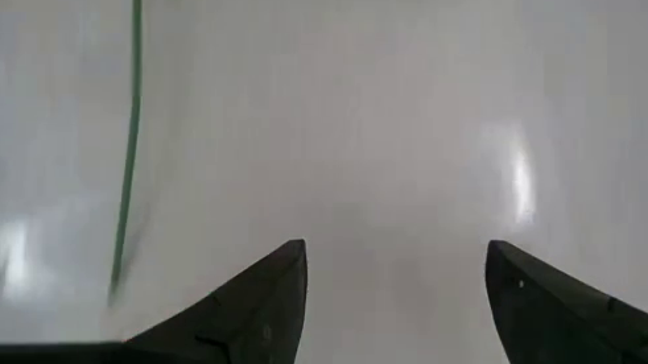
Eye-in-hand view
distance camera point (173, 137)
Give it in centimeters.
Approximately 25.3 cm.
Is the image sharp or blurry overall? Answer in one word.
Blurry
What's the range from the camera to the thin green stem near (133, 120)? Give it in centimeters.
Approximately 26.0 cm.
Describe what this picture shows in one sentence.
Two dark gripper fingers reach in from the bottom of the view over a shiny pale surface, with a thin green strand at the upper left.
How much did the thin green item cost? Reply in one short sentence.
The photo can't tell me what it cost.
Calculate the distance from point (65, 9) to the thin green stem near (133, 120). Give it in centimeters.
Approximately 8.8 cm.
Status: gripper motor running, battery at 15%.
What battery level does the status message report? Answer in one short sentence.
The battery is at 15%.
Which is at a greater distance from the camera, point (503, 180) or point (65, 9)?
Point (65, 9).
